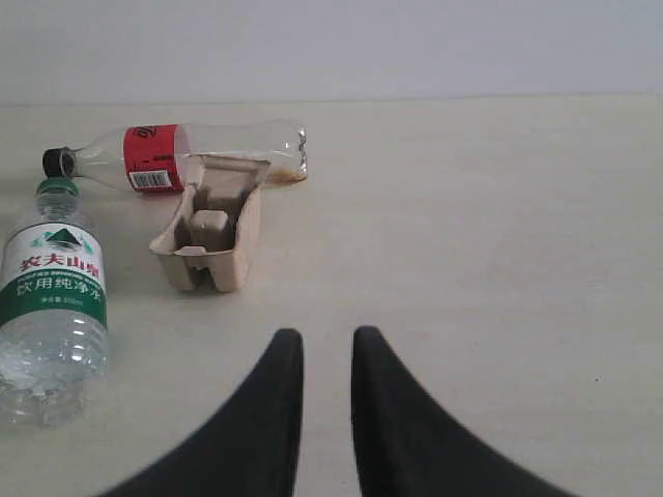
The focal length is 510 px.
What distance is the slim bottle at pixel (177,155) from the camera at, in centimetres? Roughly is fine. 47
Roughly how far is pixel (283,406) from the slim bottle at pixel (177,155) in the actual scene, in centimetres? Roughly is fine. 42
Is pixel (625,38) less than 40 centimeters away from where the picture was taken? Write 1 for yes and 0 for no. 0
